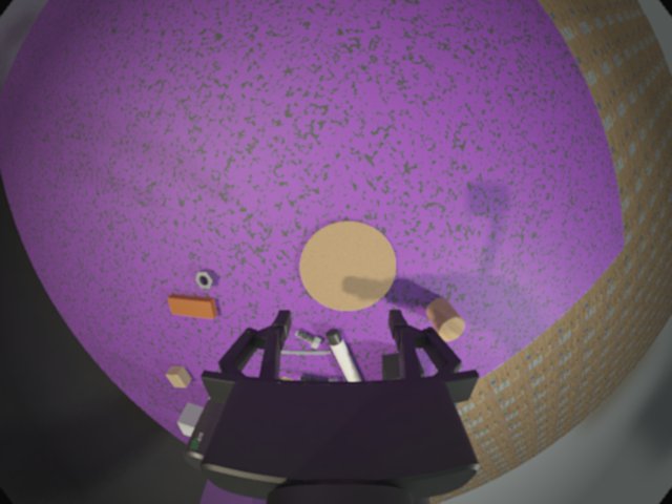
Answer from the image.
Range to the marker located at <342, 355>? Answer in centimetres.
About 27.6 cm.
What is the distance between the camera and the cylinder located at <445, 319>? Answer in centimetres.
About 23.2 cm.
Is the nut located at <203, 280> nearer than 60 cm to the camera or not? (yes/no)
Yes.
